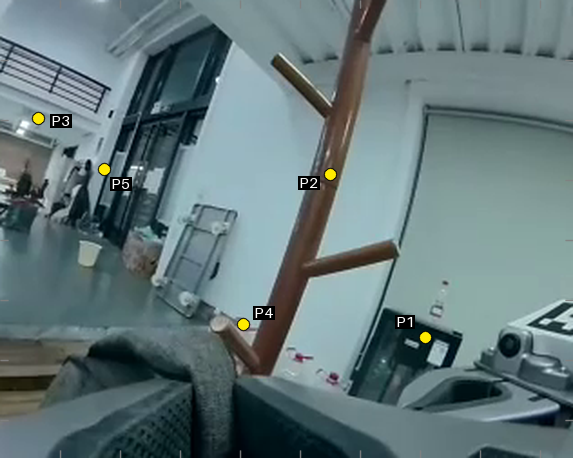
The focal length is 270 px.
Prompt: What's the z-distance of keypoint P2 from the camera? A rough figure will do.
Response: Around 0.3 metres.

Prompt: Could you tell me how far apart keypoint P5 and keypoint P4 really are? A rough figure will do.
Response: Around 4.4 metres.

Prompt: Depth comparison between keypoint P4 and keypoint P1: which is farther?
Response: Keypoint P4.

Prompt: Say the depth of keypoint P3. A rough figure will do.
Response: Around 3.8 metres.

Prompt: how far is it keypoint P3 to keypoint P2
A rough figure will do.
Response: Around 6.4 metres.

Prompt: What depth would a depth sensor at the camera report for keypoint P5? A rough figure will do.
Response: Around 4.5 metres.

